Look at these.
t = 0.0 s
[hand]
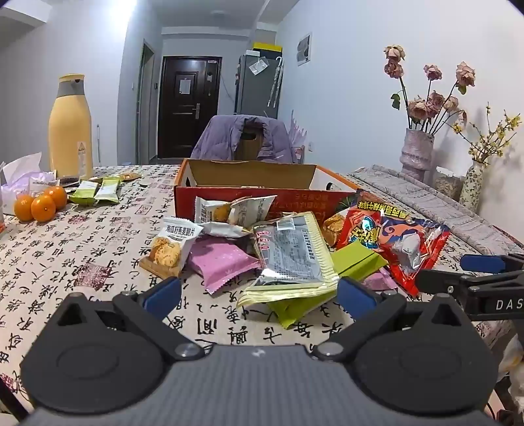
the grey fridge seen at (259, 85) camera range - 2.93m
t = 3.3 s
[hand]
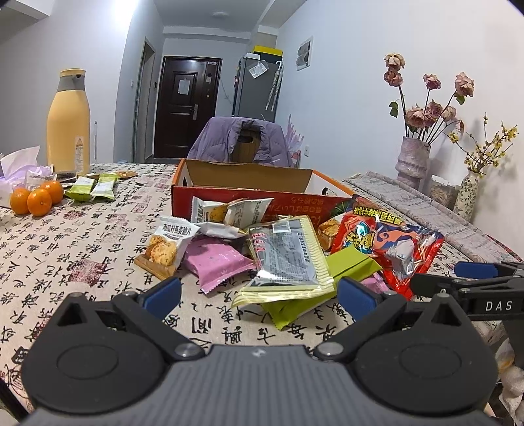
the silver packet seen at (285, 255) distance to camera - 0.25m
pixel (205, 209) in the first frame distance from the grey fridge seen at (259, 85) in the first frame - 3.14m
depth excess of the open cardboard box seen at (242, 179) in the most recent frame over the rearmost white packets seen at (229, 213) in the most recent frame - 0.26m
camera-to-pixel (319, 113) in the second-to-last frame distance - 1.95m
